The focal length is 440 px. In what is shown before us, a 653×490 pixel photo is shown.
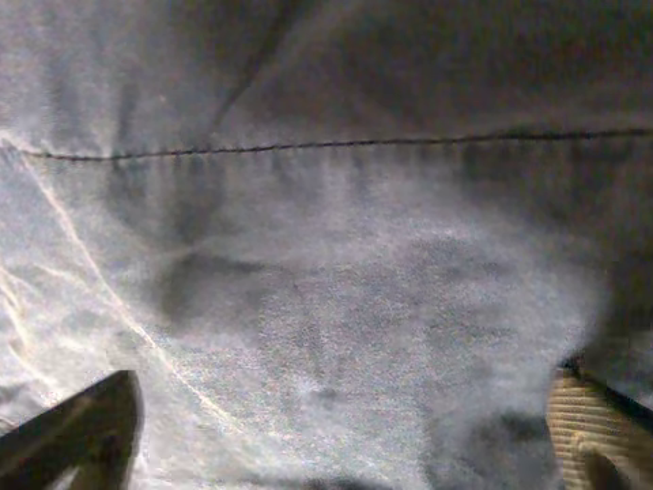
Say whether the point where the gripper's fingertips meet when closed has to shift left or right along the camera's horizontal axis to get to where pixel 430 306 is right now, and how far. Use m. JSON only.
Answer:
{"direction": "right", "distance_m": 0.021}

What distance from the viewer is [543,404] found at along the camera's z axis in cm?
10.3

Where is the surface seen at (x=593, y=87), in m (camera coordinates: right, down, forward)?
(0.043, -0.025, 0.069)

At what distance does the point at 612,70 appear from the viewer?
6.7 centimetres

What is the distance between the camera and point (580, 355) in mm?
92

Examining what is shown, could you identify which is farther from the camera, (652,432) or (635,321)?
(635,321)

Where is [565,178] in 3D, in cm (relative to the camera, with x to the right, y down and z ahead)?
(4.3, -1.2, 7.7)

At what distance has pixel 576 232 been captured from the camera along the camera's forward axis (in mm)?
80

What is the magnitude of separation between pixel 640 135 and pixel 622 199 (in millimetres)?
11

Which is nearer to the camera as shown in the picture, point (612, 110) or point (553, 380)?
point (612, 110)

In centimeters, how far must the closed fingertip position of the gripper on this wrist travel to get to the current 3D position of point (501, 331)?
3.9

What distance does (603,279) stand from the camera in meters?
0.082

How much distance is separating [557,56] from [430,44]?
2.1 centimetres

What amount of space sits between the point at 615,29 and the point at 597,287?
0.046 metres

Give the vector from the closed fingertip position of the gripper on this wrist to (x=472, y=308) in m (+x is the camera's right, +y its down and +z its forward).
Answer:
(0.029, -0.020, 0.002)

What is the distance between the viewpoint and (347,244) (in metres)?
0.098

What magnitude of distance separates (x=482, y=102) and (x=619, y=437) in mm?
60

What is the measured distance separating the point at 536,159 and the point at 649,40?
23 millimetres

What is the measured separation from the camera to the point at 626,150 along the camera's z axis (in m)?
0.071

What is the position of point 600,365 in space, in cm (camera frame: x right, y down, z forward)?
(5.8, 2.6, 9.1)

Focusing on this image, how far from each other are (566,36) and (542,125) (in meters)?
0.014

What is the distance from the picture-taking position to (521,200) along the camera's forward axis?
0.080 meters

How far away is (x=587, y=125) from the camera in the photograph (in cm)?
7.2
